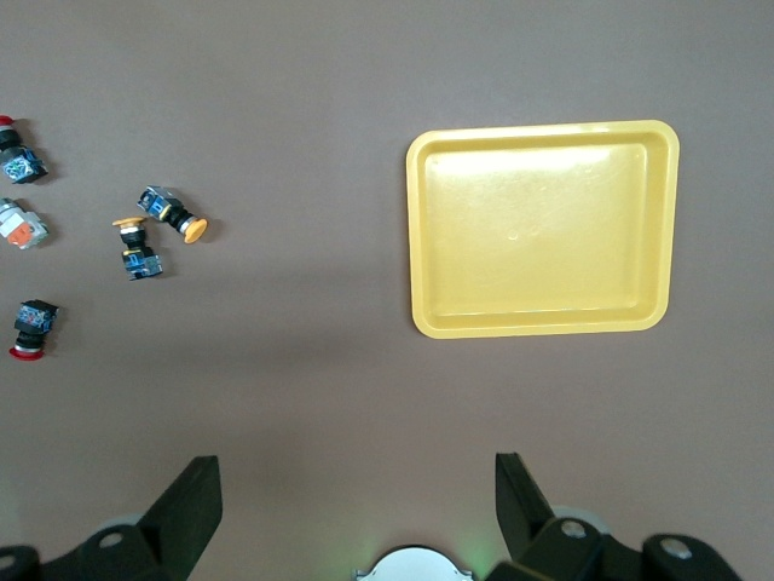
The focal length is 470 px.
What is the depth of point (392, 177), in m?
0.604
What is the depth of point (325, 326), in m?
0.647
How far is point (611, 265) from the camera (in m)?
0.619
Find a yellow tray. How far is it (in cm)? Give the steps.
Location: (541, 226)
Edge pixels: (410, 235), (672, 224)
Size in pixels = sqrt((672 - 410)^2 + (235 - 224)^2) = 262 px
Real size: about 32.9 cm
Depth = focal length * real size / size in pixels = 470 * 32.9 / 262 = 59.0 cm
